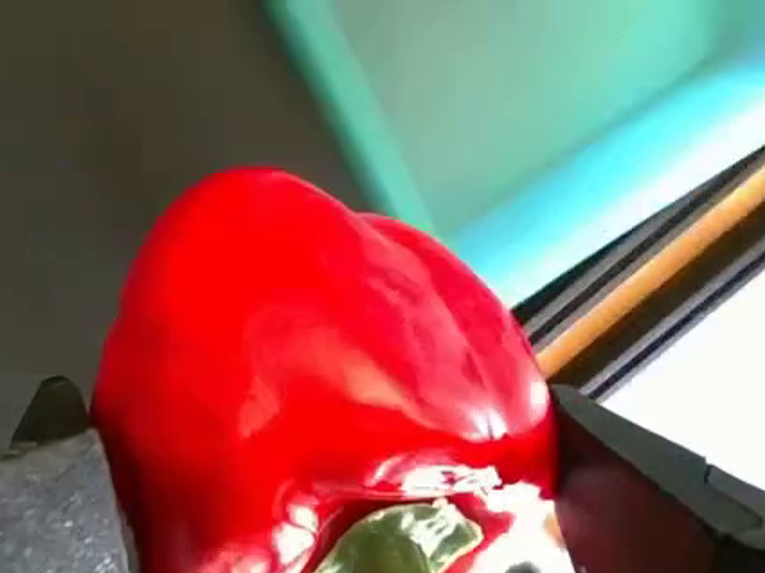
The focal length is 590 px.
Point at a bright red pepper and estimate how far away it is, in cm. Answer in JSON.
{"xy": [328, 381], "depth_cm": 7.7}
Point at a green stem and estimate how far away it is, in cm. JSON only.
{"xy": [389, 559], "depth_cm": 8.0}
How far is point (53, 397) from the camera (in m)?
0.089
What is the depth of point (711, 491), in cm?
6.7
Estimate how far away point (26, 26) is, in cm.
19.7
